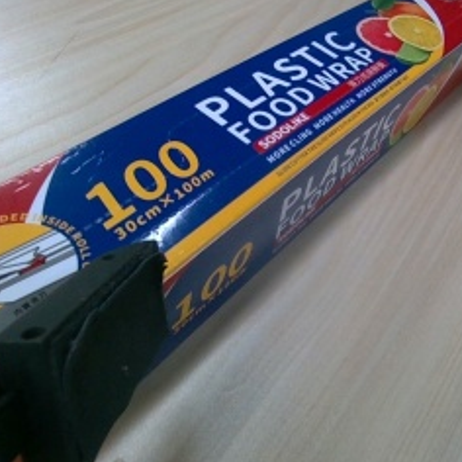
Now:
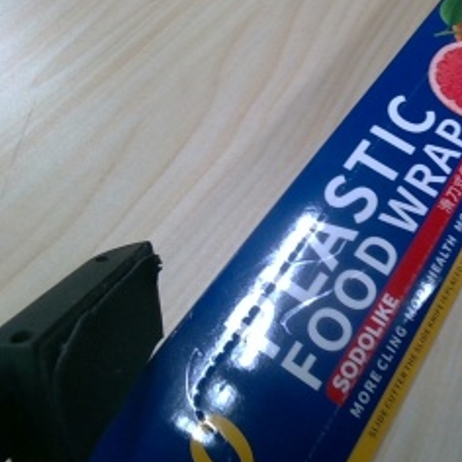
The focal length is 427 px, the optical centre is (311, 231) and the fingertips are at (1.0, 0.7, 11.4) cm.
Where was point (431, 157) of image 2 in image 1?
[348, 62]
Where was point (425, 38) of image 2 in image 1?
[359, 11]
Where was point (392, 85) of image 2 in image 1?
[331, 27]
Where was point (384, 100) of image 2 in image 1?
[324, 32]
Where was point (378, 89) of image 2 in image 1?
[319, 27]
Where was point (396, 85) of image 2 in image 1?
[333, 27]
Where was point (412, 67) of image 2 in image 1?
[346, 22]
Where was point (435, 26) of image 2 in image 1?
[367, 7]
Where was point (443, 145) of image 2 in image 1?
[357, 58]
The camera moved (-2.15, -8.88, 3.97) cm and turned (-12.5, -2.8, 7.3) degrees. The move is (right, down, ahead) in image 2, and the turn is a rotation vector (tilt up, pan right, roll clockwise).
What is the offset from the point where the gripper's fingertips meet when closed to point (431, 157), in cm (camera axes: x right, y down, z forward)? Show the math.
In image 1: (348, 62)
Lens distortion: small
Corrected for the turn = (348, 62) rotated by (12.5, 2.8, -7.3) degrees = (344, -64)
Disparity in y = -64 - 157 = -221 px
Pixels from centre = -64 - 231 = -295 px
Depth = (focal length × move down - pixels from centre × move ahead) / disparity = (427 × (-8.88) - (-295) × 3.97) / (-221) = (-3791.76 - (-1171.15)) / (-221) = -2620.61 / (-221) = 11.9 cm
Right of the camera = (x - centre x) × depth / focal length = (431 - 311) × 11.9 / 427 = 3.3 cm
Down from the camera = (y - centre y) × depth / focal length = (157 - 231) × 11.9 / 427 = -2.1 cm
Offset = (right, down, depth) - fingertips = (3.3, -2.1, 11.9) - (1.0, 0.7, 11.4) = (2.3, -2.8, 0.5) cm
Between the fingers? no
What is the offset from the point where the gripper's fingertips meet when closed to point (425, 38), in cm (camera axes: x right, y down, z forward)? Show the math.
In image 1: (359, 11)
Lens distortion: small
Corrected for the turn = (359, 11) rotated by (12.5, 2.8, -7.3) degrees = (350, -133)
Disparity in y = -133 - 38 = -171 px
Pixels from centre = -133 - 231 = -364 px
Depth = (focal length × move down - pixels from centre × move ahead) / disparity = (427 × (-8.88) - (-364) × 3.97) / (-171) = (-3791.76 - (-1445.08)) / (-171) = -2346.68 / (-171) = 13.7 cm
Right of the camera = (x - centre x) × depth / focal length = (425 - 311) × 13.7 / 427 = 3.7 cm
Down from the camera = (y - centre y) × depth / focal length = (38 - 231) × 13.7 / 427 = -6.2 cm
Offset = (right, down, depth) - fingertips = (3.7, -6.2, 13.7) - (1.0, 0.7, 11.4) = (2.7, -6.9, 2.3) cm
Between the fingers? no
